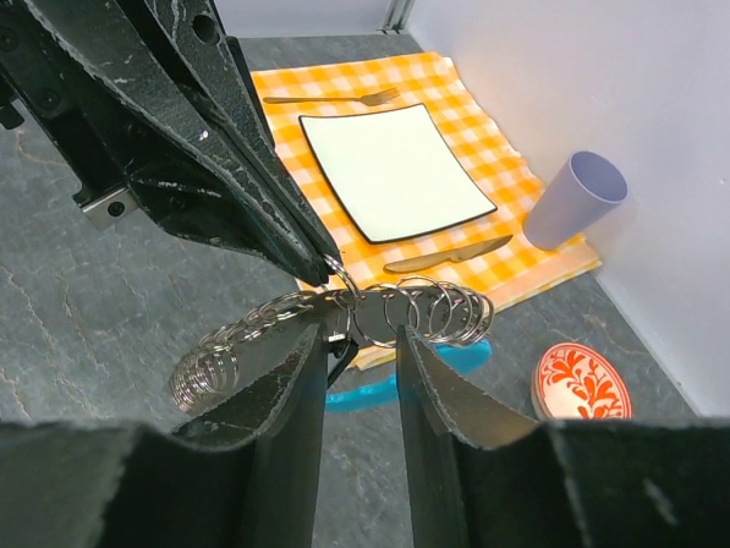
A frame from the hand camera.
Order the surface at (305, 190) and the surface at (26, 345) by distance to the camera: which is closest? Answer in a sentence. Pretty sure it's the surface at (26, 345).
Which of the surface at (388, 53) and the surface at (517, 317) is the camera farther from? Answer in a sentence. The surface at (388, 53), it's more distant.
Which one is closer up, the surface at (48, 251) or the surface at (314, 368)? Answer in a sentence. The surface at (314, 368) is closer.
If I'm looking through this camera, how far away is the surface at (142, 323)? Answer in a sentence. I'd say 18.1 inches.
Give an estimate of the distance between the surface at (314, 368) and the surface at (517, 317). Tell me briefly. Around 20.9 inches, point to point.
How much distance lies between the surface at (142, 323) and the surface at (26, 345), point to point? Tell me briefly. Approximately 3.7 inches.
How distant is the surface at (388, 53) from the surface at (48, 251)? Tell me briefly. About 24.5 inches, straight-line.
